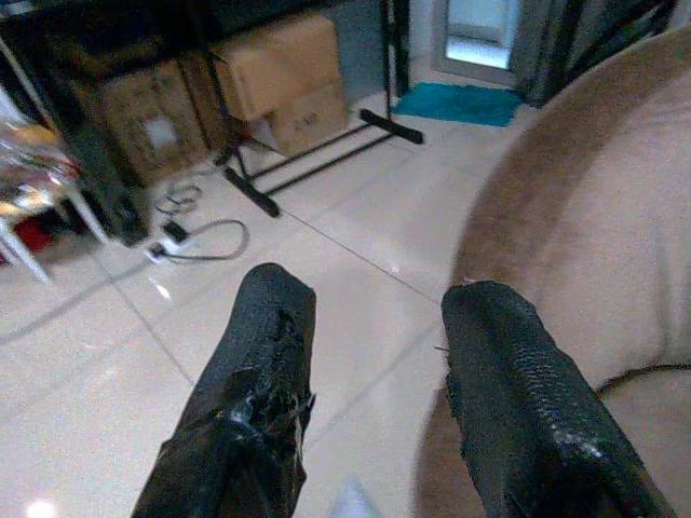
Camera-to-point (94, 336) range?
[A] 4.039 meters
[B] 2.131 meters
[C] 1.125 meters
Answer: [C]
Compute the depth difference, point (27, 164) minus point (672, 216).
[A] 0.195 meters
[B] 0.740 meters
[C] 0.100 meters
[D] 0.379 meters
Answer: [B]
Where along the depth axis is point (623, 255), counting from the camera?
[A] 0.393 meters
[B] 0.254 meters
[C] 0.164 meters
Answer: [A]
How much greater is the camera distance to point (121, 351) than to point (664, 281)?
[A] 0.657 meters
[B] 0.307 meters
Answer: [A]
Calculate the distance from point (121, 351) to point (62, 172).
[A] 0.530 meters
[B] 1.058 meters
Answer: [A]
